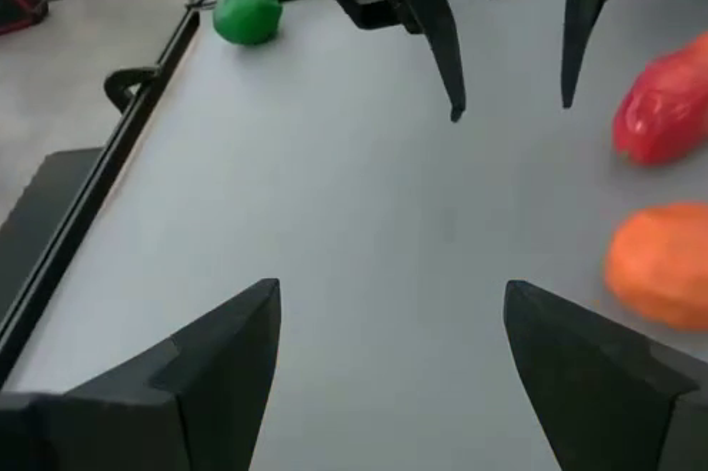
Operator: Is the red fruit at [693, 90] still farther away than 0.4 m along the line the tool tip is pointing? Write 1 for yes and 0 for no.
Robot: 0
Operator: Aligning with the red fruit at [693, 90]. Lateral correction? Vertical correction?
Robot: 0.210 m right and 0.033 m up, then it's aligned.
